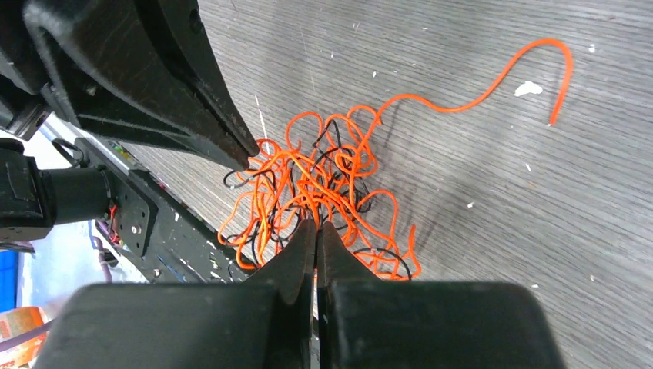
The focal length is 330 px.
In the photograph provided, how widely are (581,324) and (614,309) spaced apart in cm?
1.5

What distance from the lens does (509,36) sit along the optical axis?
0.160 m

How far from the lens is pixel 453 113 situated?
0.585 feet

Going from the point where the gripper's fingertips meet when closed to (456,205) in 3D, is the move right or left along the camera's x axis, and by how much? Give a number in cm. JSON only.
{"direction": "right", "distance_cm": 7.6}

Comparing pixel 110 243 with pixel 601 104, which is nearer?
pixel 601 104

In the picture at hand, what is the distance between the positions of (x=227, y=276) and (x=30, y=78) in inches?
9.05

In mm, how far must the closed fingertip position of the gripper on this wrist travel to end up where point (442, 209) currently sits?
80

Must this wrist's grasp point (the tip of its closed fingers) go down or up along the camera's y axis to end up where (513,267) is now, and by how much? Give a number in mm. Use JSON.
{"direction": "down", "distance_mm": 22}

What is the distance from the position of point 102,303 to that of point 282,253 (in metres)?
0.072

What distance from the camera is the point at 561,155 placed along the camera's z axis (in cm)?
15.3

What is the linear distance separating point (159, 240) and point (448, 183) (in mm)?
308

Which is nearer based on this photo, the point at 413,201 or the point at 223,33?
the point at 413,201

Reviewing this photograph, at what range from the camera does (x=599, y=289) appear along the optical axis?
0.149 metres

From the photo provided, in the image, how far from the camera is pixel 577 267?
0.153 metres

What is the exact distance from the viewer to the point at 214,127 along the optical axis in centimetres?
15.0

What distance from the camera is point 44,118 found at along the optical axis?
0.138 meters

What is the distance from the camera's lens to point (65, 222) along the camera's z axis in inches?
14.18

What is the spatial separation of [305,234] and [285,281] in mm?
43

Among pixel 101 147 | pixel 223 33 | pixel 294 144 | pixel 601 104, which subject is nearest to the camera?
pixel 601 104

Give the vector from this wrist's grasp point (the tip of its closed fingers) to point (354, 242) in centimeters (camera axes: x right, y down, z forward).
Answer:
(2.4, 1.7, 6.8)

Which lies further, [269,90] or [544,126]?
[269,90]

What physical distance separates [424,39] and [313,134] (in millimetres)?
92

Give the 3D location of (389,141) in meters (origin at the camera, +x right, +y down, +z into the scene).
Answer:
(0.040, -0.029, 0.201)

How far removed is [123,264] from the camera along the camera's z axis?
0.409 m

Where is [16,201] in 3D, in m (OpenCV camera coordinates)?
(-0.284, 0.012, 0.306)

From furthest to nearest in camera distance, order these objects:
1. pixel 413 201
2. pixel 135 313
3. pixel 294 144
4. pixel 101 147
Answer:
1. pixel 101 147
2. pixel 294 144
3. pixel 413 201
4. pixel 135 313

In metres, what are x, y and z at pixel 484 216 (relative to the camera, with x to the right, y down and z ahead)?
(0.085, 0.015, 0.174)
